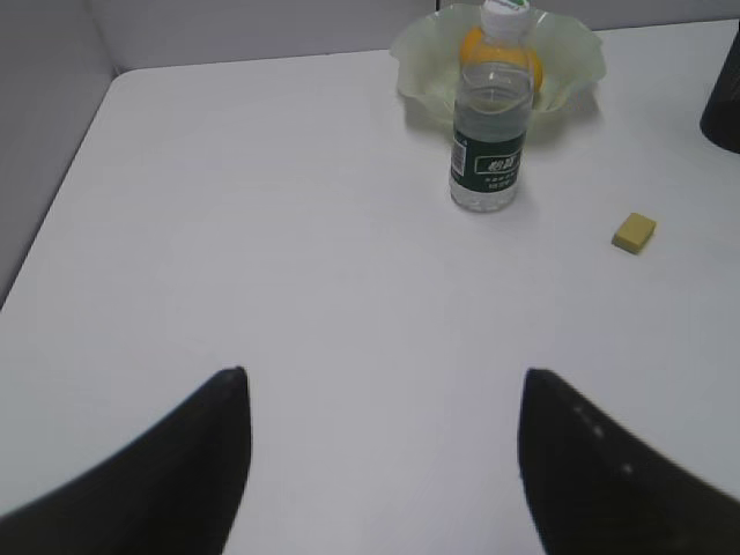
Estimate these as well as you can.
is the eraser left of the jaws no
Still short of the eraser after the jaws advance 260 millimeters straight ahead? yes
